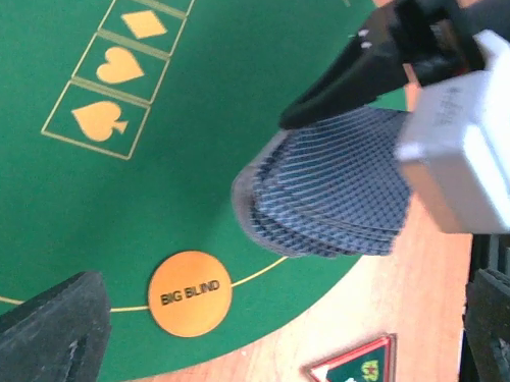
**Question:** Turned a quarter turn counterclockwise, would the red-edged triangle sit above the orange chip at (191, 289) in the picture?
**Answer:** yes

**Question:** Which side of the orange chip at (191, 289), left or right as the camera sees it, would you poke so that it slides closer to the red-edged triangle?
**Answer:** left

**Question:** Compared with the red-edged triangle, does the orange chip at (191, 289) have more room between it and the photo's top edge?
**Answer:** no

